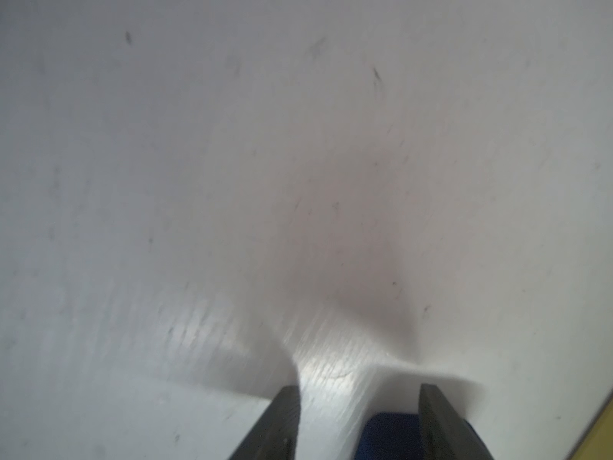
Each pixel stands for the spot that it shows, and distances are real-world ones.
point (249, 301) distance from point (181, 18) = 71mm
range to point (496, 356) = 93mm
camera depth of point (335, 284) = 85mm
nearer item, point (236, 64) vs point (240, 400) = Point (236, 64)
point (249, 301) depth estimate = 85mm
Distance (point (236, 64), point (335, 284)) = 64mm
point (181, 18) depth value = 71mm
